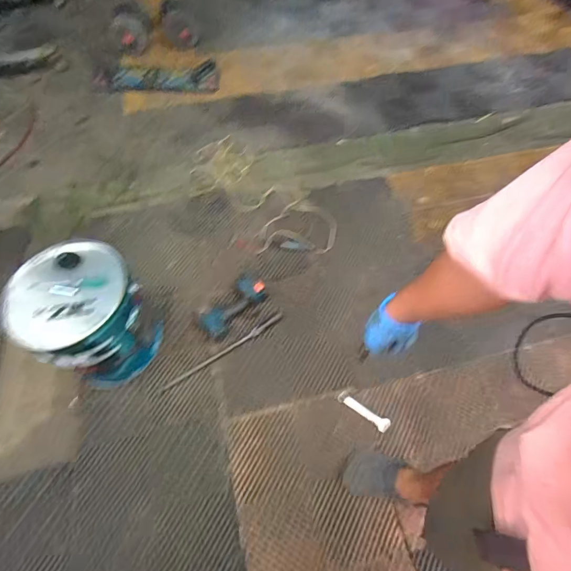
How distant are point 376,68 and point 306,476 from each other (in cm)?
207.8

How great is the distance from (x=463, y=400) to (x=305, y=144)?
1.22 metres

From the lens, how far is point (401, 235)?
1.54 meters

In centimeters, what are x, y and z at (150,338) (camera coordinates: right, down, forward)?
(-43.3, 15.6, 134.2)

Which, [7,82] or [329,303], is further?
[7,82]

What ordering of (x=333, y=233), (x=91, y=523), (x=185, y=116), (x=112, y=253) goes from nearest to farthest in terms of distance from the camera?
(x=112, y=253)
(x=91, y=523)
(x=333, y=233)
(x=185, y=116)

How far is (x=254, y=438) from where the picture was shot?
1.22 m

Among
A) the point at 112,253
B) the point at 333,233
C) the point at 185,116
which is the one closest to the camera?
the point at 112,253

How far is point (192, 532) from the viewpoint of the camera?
3.902ft

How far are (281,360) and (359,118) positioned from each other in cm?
120.6

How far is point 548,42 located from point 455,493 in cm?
256.5

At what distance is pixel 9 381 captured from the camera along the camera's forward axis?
1.32m

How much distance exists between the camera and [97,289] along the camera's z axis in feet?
3.41

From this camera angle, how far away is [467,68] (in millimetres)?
1957

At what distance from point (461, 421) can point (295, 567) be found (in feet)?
1.98

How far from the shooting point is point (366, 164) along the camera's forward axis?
1723 mm

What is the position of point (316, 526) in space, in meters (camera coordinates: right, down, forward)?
(0.086, 0.623, 1.165)

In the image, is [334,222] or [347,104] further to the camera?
[347,104]

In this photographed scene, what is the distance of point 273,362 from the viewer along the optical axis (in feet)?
4.49

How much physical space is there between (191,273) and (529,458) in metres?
1.28

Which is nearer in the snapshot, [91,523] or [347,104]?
[91,523]

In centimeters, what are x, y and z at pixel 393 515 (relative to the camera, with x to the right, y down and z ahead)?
(29.6, 60.6, 117.8)

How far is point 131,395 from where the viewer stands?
1284 millimetres
